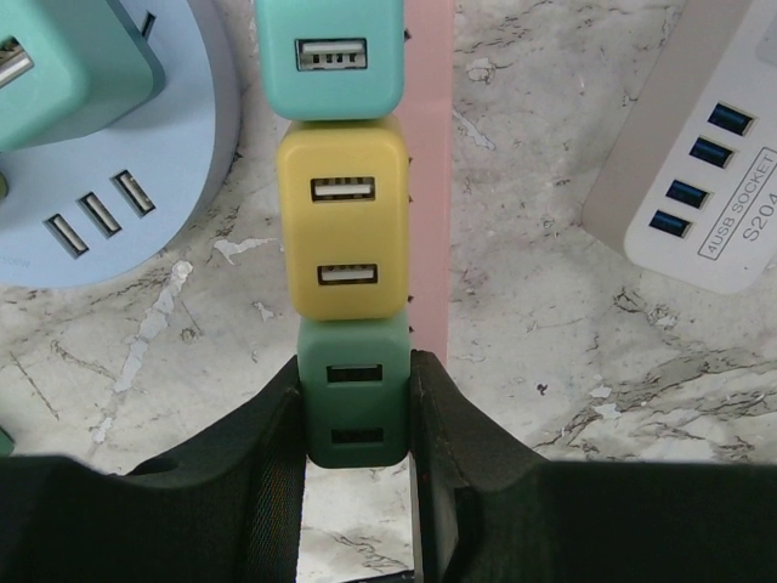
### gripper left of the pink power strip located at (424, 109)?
Yes

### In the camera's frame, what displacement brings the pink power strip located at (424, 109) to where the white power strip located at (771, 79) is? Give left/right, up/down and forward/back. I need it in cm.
Right 9.2 cm; up 0.8 cm; back 0.1 cm

